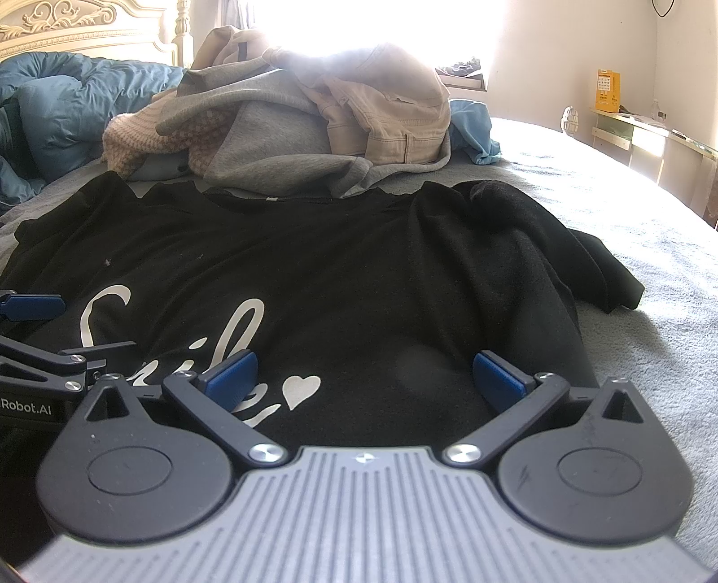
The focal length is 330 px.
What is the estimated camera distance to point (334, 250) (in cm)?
20.9

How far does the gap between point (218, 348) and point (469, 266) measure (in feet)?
0.444

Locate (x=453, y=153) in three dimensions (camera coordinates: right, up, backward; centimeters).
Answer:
(13.9, 22.0, -47.8)

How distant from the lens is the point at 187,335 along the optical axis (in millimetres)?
148

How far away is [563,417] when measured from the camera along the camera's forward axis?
0.253ft

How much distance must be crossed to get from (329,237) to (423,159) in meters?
0.241

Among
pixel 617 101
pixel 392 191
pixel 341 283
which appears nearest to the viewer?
pixel 341 283

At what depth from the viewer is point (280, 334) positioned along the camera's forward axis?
149 millimetres

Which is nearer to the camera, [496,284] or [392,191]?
[496,284]

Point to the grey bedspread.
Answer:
[650,268]

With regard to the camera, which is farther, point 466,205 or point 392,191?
point 392,191

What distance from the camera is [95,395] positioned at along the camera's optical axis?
0.213ft

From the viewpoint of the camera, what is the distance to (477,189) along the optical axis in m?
0.235

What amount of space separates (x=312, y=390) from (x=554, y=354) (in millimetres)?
98

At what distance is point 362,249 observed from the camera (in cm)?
20.8

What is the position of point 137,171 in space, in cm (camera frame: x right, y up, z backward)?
(-33.3, 17.7, -38.0)

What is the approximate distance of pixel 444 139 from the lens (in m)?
0.421

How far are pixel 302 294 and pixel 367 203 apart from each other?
5.37 inches

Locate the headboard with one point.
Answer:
[90,27]
